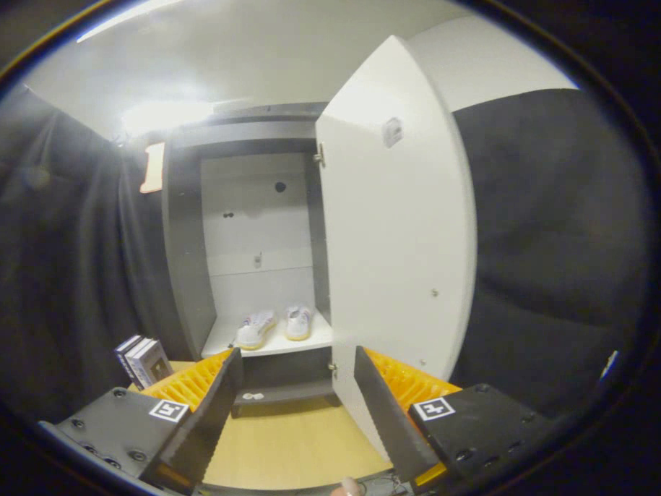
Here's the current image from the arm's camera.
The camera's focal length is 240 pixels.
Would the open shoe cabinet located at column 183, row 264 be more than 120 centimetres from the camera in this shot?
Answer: No
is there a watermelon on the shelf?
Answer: No, no watermelon there.
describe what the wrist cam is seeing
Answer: A fisheye view of an open cabinet with a pair of shoes on its shelf, flanked by dark curtains. Two gripper jaws with orange ribbed inner parts reach in from the bottom, and a couple of books or boxes stand off to the left.
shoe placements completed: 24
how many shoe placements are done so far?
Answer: 24 placements
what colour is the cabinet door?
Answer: The cabinet door is white.
